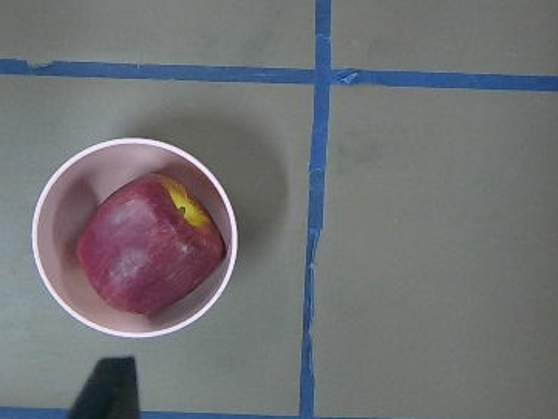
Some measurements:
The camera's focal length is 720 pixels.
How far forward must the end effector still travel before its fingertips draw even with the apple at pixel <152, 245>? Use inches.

9.5 inches

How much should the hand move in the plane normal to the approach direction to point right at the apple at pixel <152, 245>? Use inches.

3.8 inches to the left, 1.7 inches down

